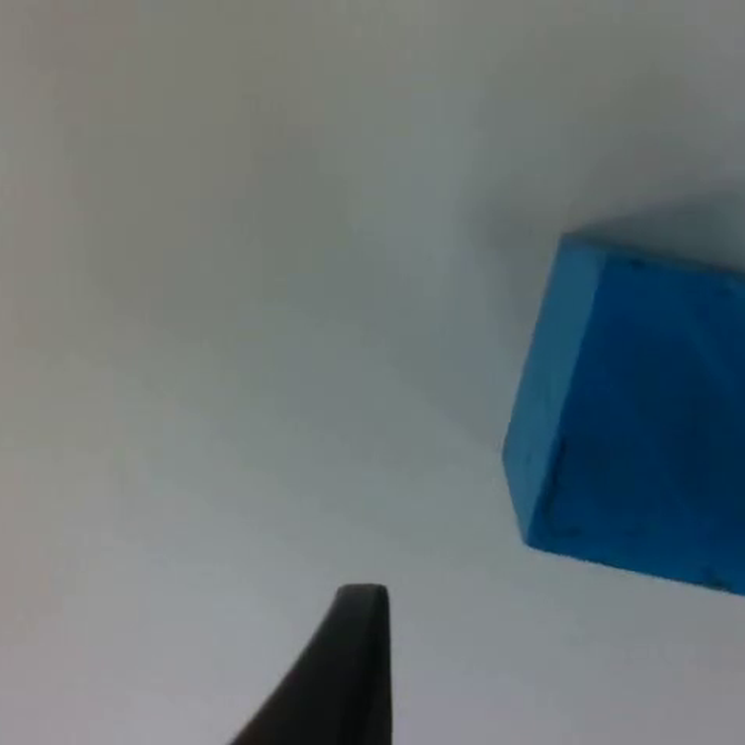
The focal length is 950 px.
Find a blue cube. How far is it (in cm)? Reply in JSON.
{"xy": [699, 419], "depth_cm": 14.9}
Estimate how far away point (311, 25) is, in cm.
18.6
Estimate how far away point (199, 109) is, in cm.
18.9
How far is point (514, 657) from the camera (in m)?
0.209
